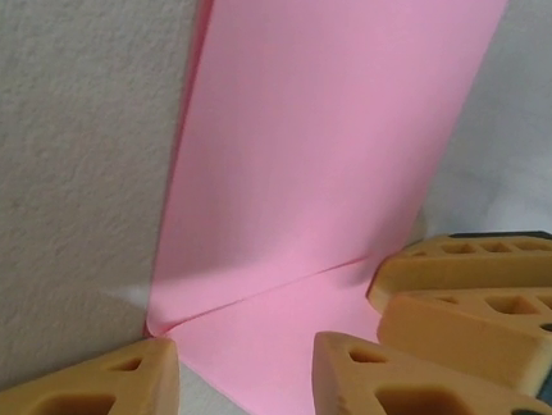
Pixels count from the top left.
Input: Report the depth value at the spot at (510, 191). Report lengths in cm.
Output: 23.3 centimetres.
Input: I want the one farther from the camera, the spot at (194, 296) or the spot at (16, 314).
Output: The spot at (194, 296).
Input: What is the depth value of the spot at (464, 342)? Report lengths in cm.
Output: 12.4 centimetres.
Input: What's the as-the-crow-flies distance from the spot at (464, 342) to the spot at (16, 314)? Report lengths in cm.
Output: 10.0 centimetres.
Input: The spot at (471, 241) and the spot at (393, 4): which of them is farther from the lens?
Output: The spot at (471, 241).
